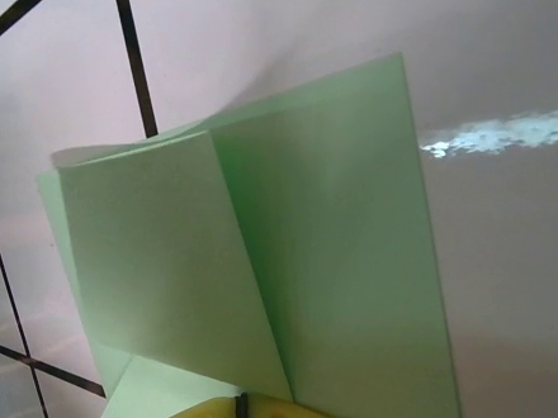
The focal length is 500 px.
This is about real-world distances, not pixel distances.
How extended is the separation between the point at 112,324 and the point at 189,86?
0.066 metres

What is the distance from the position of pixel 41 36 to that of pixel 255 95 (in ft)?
0.213

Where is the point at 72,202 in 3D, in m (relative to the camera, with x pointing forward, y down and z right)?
(0.116, -0.002, -0.049)

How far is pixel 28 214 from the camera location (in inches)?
5.41

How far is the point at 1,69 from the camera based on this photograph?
0.417 feet

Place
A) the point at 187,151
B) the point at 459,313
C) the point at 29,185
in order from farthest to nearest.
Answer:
the point at 29,185
the point at 187,151
the point at 459,313

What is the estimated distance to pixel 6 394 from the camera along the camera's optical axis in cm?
19.4

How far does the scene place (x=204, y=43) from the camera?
0.260 ft

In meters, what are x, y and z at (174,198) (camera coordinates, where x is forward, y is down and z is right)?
(0.091, -0.002, -0.019)

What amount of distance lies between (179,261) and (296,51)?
4.6cm

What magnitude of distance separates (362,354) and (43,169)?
3.71 inches

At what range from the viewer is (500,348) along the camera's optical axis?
60mm

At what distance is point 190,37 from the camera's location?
0.081 metres

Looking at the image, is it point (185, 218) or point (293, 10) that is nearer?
point (293, 10)

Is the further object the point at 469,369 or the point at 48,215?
the point at 48,215

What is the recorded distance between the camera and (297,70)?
0.070 m

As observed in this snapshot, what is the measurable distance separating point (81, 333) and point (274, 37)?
0.101 m

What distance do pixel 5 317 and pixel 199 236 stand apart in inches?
4.88

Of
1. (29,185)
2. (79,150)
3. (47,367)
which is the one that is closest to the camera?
(79,150)

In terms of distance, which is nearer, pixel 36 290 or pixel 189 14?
pixel 189 14

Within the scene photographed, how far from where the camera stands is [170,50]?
0.084 meters

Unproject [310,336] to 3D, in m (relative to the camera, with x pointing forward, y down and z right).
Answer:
(0.079, 0.020, 0.005)

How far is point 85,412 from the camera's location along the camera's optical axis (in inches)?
5.70
